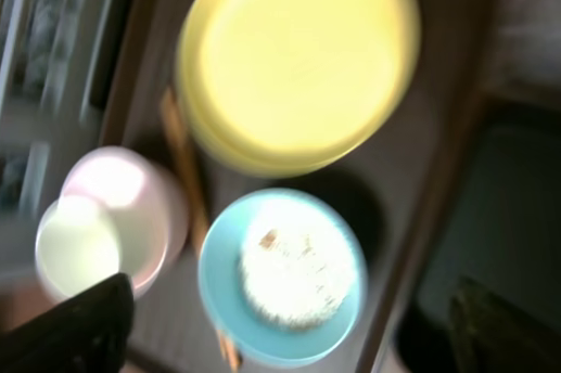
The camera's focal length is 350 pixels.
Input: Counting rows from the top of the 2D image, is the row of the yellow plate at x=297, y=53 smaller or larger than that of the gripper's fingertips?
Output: Smaller.
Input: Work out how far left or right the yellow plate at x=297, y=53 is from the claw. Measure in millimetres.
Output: Right: 7 mm.
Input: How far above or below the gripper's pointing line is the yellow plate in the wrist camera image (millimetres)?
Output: Up: 44 mm.
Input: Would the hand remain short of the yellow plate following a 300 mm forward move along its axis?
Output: No.
